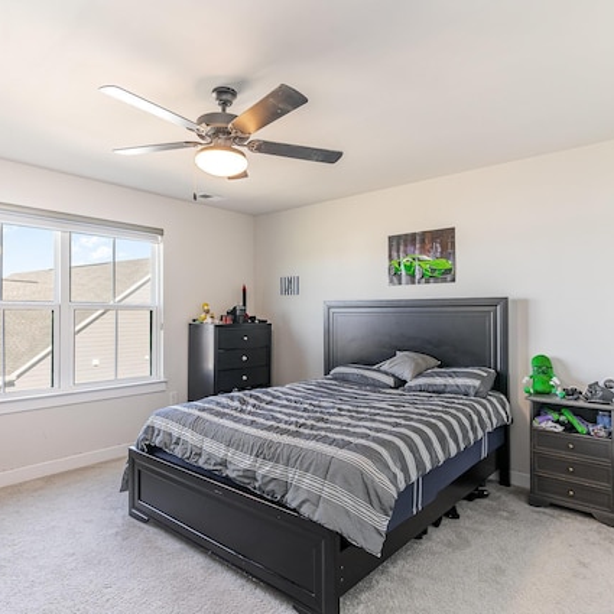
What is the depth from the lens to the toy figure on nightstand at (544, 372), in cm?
321.7
